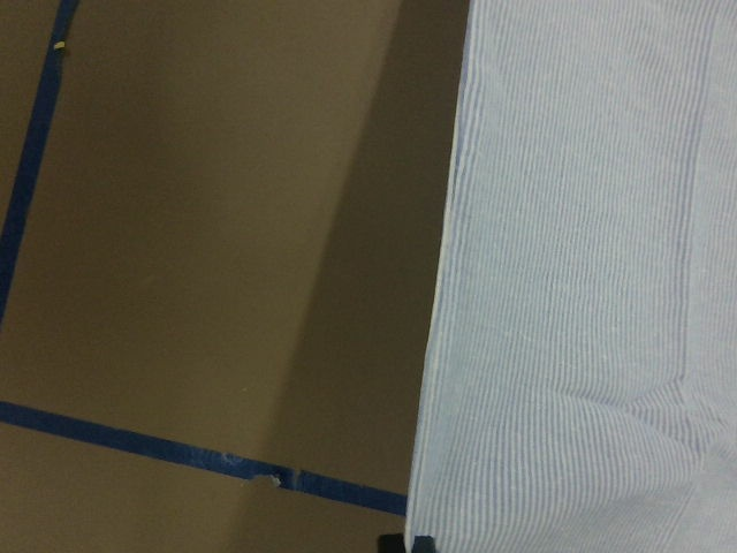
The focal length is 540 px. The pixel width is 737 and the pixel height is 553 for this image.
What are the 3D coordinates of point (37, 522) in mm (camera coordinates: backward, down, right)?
(-250, 114, -156)

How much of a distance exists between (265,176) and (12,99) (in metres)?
0.126

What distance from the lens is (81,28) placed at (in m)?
0.253

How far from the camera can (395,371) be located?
0.256 m

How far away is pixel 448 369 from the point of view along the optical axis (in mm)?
248

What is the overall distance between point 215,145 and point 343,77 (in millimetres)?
69

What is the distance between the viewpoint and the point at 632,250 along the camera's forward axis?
0.257 metres

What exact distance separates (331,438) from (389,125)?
152 mm

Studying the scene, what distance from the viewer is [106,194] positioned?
25.3cm

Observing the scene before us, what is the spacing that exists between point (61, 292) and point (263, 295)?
0.094m

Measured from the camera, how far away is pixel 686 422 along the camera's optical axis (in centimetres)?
26.3

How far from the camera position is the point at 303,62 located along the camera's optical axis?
25.6 cm

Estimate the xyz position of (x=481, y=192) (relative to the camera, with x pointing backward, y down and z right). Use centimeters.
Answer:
(-25.4, -4.1, 5.4)

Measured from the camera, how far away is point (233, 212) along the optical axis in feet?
0.835

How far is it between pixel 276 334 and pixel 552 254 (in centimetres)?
13.9

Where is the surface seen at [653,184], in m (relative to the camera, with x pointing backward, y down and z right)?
(-0.257, -0.046, 0.137)

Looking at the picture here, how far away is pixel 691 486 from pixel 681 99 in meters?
0.188

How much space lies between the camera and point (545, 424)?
0.250 metres
